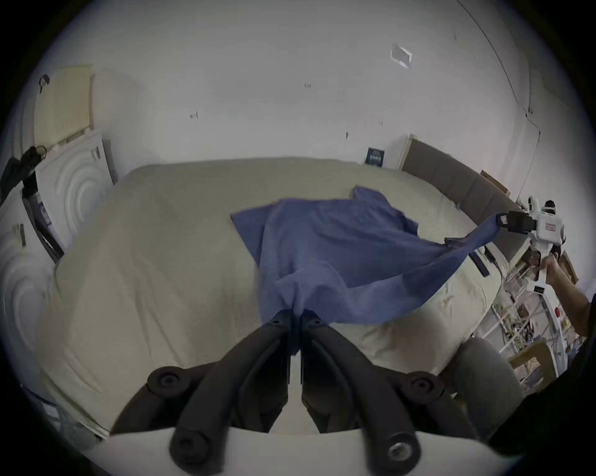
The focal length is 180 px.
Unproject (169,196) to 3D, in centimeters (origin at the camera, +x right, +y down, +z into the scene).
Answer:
(-45.7, -15.1, 50.9)

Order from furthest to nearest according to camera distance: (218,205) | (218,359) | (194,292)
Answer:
(218,205) → (194,292) → (218,359)

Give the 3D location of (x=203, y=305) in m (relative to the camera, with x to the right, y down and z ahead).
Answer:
(-0.169, 0.120, 0.270)

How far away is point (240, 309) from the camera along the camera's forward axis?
0.920 feet

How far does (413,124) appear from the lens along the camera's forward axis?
3.538 ft

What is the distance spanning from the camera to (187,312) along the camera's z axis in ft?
0.832

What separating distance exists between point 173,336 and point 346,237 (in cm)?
44.4

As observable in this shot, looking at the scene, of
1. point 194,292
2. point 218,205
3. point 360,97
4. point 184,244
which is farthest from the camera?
point 360,97

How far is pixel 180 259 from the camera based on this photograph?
331mm

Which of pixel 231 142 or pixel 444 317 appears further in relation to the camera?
pixel 231 142

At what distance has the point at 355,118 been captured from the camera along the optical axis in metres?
0.986

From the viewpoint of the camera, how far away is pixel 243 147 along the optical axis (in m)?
0.936

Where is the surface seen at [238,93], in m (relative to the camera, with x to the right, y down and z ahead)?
(-0.328, -0.798, 0.712)

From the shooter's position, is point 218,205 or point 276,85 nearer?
point 218,205

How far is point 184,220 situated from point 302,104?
93.1cm

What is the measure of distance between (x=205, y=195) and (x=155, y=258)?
0.298 meters

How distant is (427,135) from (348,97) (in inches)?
37.28

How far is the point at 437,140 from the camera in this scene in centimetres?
123.0

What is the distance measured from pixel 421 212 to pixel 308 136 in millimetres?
797

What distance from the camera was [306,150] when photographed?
1.060m

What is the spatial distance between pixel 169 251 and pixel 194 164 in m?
0.664

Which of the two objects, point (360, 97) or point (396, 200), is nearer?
point (396, 200)

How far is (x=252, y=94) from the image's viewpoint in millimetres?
743
